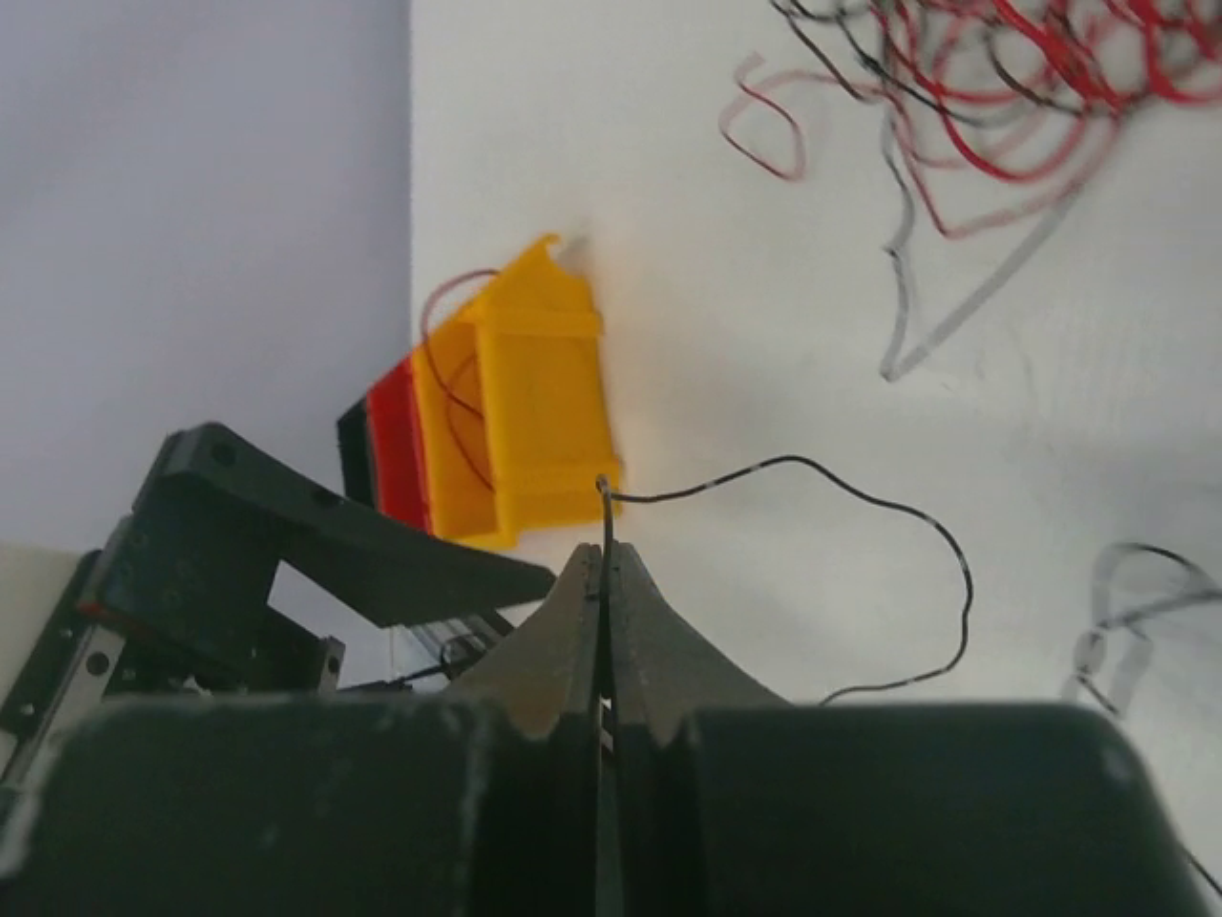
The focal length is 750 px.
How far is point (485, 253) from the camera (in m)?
0.58
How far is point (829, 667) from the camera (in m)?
0.31
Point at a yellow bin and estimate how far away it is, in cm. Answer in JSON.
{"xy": [510, 469], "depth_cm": 39.5}
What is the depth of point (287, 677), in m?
0.25
